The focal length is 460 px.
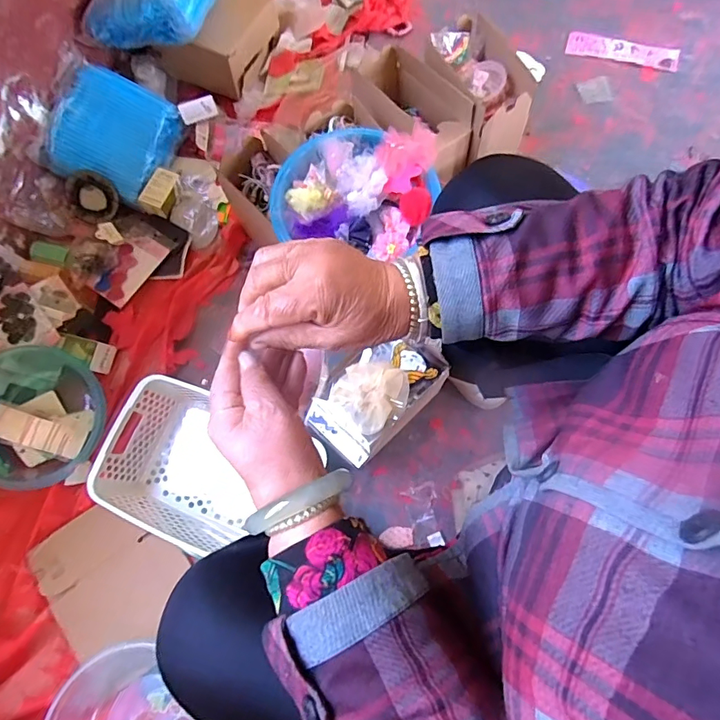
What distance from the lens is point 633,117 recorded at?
0.962 metres

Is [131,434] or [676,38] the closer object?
[131,434]

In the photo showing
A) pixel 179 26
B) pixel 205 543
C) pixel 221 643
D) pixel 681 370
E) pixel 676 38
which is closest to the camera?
pixel 681 370

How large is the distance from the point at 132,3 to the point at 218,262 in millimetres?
473

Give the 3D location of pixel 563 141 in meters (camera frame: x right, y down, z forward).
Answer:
(0.429, -0.457, 0.975)

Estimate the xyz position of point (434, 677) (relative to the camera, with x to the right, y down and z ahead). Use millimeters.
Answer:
(43, 182, 259)

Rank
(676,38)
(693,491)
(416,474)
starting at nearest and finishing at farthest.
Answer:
(693,491) → (416,474) → (676,38)

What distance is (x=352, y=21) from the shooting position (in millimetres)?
1106

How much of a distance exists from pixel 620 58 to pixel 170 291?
107.7 centimetres

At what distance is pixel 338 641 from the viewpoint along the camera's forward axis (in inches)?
10.23

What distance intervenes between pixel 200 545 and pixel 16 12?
0.924 meters

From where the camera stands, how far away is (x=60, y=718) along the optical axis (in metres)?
0.633

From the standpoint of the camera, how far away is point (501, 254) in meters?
0.311

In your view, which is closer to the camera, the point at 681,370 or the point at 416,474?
the point at 681,370

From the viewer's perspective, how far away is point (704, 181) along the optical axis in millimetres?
288

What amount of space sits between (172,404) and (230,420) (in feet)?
1.583

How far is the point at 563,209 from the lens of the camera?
0.315m

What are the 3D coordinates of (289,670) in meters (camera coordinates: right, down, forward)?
(-0.040, 0.178, 0.261)

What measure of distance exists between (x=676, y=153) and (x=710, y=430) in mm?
996

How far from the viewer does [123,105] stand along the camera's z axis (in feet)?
3.005

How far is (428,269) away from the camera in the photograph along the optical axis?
317 millimetres

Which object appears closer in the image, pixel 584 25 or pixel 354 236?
pixel 354 236
